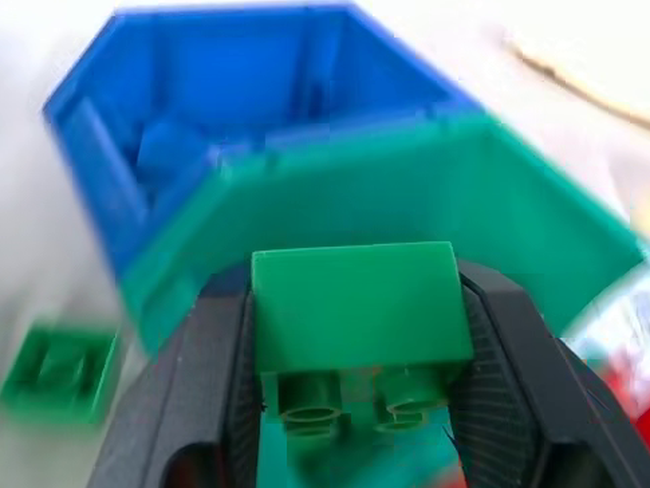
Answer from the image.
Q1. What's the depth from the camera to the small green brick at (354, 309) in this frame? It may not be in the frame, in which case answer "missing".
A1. 78 mm.

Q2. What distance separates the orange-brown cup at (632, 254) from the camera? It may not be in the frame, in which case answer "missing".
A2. missing

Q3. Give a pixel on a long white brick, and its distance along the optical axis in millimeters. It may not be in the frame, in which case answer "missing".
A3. missing

